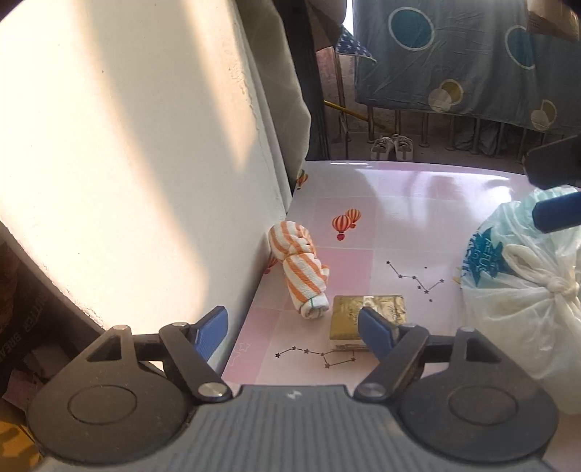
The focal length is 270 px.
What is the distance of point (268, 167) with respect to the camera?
1.190 ft

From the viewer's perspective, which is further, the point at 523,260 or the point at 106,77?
the point at 523,260

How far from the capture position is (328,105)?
1.26 meters

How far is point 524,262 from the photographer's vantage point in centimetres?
18.7

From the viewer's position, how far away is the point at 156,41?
0.502ft

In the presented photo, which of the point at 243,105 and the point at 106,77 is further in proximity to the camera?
the point at 243,105

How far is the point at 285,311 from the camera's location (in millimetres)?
301

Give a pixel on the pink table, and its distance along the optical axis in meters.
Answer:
(418,203), 0.377 meters

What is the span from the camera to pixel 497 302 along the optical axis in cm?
18.6

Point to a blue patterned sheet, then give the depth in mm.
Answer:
[472, 55], 782 mm

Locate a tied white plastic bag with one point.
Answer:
[527, 291]

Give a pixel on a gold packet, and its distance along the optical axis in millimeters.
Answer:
(346, 319), 252 millimeters

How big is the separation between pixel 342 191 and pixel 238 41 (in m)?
0.28

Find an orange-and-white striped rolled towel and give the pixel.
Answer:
[300, 269]

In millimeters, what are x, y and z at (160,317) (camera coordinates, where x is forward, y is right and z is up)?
(202, -112, -58)

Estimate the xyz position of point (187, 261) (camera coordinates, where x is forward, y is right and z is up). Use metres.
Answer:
(0.231, -0.096, -0.013)

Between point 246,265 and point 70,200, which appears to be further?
point 246,265

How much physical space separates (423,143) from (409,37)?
58.7 centimetres

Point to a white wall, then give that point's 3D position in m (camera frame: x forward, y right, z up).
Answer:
[145, 145], at (0.169, -0.110, 0.076)

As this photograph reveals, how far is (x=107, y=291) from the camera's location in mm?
151

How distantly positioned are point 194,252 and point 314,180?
286 millimetres

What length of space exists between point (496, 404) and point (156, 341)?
0.11m

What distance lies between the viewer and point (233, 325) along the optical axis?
0.30 metres
